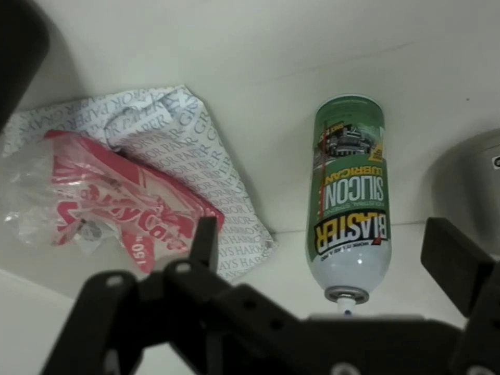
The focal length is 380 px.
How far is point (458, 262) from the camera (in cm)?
13.3
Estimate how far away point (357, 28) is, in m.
0.29
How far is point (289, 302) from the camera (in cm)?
57.3
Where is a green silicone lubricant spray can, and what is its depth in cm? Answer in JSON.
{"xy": [350, 223], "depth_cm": 27.9}
